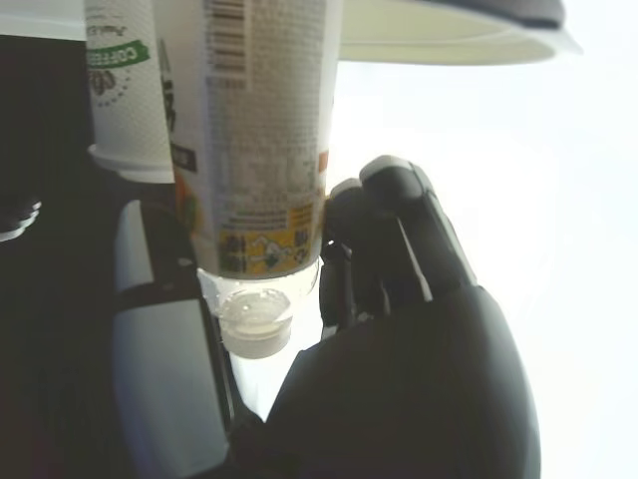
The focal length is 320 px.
Query: camera to the surface at 131,70 distance pls
Result: 0.150 meters
Query: I need the actual distance from the surface at 143,91 to the surface at 123,125, not the on-screen one.
Result: 0.021 meters
Query: How far back from the lens is the surface at 123,125?
Result: 0.159 meters
Query: How far is the surface at 125,146 to the surface at 131,70?
Result: 0.038 meters
Query: What is the distance between the camera and the surface at 137,133?
Result: 0.161 meters
Query: Guess how far the surface at 143,91 is from the lens.
Result: 0.154 meters
Query: How far away from the viewer does the surface at 125,146 sit?
Result: 0.164 meters
